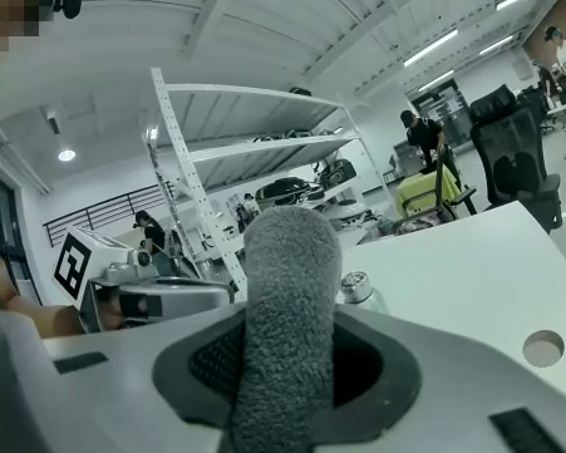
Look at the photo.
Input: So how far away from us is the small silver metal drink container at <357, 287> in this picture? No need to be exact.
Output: The depth is 29 centimetres.
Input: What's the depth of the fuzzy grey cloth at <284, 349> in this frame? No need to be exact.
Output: 6 centimetres, roughly.
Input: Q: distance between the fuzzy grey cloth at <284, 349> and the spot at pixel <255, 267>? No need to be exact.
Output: Around 3 centimetres, point to point.
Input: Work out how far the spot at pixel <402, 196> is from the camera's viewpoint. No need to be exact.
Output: 209 centimetres from the camera.
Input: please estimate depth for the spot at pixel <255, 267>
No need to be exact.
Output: It's roughly 8 centimetres from the lens.
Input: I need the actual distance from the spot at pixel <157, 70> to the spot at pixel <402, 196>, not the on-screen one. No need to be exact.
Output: It's about 259 centimetres.
